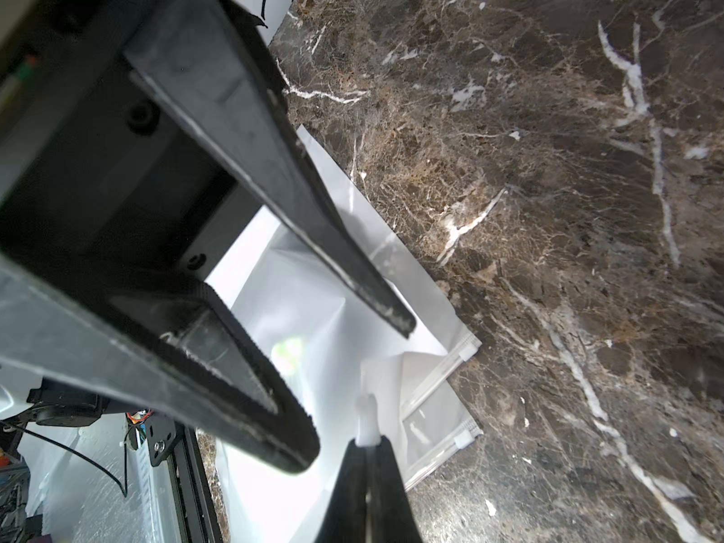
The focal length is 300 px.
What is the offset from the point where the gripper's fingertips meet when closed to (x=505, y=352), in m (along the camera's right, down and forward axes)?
(0.094, -0.003, 0.107)

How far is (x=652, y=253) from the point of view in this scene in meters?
0.171

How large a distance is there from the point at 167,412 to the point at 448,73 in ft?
1.039

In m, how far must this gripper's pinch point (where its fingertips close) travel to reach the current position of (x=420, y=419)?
0.138

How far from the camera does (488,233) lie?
22.6 cm

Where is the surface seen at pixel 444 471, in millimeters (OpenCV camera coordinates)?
(56, 127, 204)

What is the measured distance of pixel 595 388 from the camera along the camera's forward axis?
171mm

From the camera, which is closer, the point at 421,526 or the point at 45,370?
the point at 45,370

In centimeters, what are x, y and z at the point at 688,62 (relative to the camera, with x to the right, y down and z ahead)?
(19.4, -11.6, 18.4)

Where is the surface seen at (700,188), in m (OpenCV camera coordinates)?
(0.185, -0.042, 0.167)

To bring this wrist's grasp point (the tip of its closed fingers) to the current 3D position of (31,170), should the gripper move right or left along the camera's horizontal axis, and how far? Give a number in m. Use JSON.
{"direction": "left", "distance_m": 0.064}

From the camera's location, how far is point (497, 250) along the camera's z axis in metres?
0.220

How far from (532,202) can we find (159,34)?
222 mm

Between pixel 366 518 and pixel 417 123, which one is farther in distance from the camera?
pixel 417 123

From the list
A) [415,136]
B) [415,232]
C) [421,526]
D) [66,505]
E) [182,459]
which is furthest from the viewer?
[66,505]

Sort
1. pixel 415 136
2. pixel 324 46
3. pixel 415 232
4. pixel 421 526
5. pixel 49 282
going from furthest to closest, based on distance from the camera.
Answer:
pixel 324 46, pixel 415 136, pixel 415 232, pixel 421 526, pixel 49 282

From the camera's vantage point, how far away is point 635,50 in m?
0.201

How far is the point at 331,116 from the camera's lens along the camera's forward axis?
14.36 inches

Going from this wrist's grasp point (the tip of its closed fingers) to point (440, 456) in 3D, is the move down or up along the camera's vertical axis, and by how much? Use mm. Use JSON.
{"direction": "down", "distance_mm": 64}

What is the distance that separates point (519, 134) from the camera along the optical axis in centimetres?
23.1

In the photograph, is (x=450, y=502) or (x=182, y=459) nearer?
(x=450, y=502)

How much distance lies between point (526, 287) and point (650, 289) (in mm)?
61

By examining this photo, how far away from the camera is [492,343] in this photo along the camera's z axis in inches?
8.13

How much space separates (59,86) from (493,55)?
0.974 feet

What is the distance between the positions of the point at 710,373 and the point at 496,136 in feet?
0.606

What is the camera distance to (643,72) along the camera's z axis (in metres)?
0.195

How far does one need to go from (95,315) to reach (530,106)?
0.277 m
